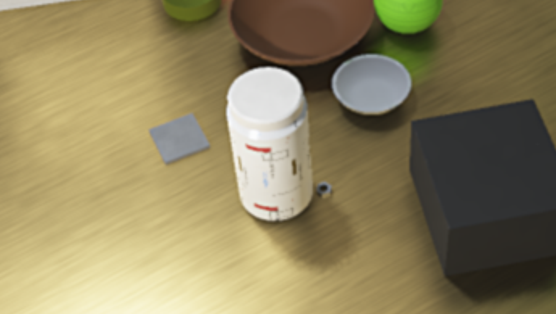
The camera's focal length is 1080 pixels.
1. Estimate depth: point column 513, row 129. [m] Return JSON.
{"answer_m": 0.945}
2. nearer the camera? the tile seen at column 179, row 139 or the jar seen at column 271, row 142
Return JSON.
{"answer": "jar"}
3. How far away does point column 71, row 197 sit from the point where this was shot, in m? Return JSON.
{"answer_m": 1.023}
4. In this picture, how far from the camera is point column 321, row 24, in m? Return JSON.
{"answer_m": 1.141}
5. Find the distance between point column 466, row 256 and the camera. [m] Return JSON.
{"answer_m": 0.921}
